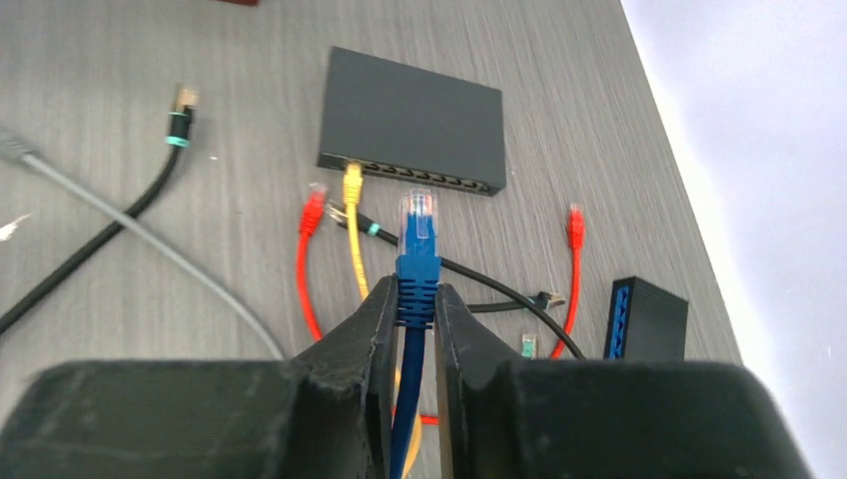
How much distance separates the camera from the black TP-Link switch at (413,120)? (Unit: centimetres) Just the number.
35.8
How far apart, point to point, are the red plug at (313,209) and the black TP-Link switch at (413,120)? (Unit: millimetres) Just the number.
112
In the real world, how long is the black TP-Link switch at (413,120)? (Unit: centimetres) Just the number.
15.7
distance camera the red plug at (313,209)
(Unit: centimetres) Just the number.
32.2
